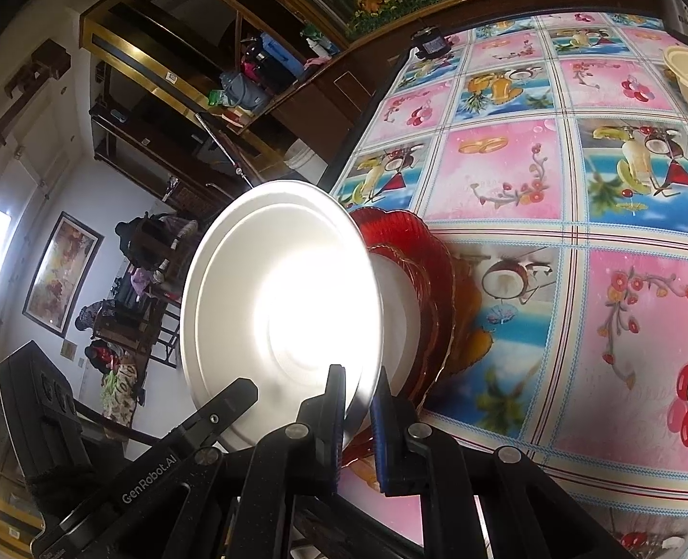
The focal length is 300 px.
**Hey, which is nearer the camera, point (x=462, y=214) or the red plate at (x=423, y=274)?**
The red plate at (x=423, y=274)

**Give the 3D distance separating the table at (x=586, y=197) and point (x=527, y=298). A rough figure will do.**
~0.09 m

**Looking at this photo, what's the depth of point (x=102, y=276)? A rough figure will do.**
~3.25 m

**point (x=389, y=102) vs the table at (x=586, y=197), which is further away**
Point (x=389, y=102)

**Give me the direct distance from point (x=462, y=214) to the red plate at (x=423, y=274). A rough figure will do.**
~0.09 m

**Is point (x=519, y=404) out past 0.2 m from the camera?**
No

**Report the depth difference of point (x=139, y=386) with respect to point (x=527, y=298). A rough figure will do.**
~3.00 m

